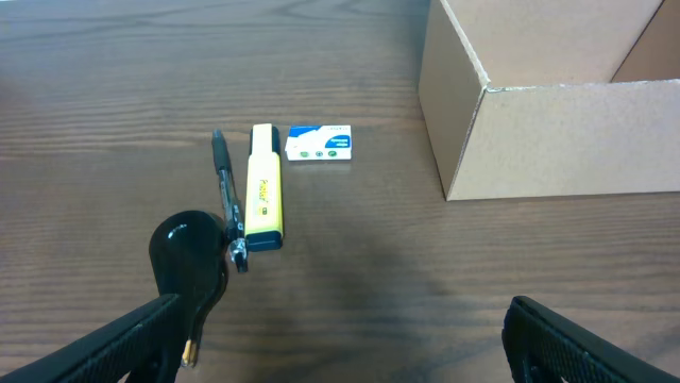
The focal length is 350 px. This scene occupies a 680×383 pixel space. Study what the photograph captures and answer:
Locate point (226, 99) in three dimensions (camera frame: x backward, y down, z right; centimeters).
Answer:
(-34.3, -9.2, -11.6)

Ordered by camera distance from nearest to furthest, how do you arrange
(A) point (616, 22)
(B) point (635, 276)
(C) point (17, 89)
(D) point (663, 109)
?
(D) point (663, 109) → (B) point (635, 276) → (A) point (616, 22) → (C) point (17, 89)

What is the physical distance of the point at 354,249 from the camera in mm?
236

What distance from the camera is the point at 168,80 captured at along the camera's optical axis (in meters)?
0.367

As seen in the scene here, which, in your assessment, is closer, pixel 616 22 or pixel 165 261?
pixel 165 261

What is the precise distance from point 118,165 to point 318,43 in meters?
0.249

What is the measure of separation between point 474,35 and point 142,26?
0.409m

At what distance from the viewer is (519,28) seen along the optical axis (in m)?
0.284

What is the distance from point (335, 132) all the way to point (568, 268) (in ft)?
0.630

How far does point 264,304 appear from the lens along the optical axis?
214mm

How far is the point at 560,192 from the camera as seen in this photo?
0.252 meters

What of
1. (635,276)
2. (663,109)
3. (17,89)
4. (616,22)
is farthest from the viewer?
(17,89)

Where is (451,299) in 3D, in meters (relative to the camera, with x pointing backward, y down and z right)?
(-0.212, 0.066, 0.066)

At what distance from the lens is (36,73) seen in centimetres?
38.1

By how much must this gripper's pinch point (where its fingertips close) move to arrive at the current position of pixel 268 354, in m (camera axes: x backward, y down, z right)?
(-0.101, 0.059, -0.042)

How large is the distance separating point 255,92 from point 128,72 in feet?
0.508

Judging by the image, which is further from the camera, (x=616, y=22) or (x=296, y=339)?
(x=616, y=22)

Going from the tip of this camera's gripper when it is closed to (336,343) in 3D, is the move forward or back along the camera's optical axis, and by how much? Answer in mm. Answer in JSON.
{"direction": "forward", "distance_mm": 104}

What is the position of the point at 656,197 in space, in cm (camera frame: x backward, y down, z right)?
(-25.4, 0.4, 23.3)

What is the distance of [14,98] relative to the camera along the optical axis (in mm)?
355

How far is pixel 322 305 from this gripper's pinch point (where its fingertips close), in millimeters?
123

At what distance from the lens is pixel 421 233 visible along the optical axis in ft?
0.794

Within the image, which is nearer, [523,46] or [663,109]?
[663,109]

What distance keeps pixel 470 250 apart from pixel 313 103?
0.647 ft

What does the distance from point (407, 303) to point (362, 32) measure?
332mm

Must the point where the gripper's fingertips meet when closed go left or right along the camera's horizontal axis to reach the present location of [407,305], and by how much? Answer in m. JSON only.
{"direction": "right", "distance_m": 0.040}

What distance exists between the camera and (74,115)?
334 mm
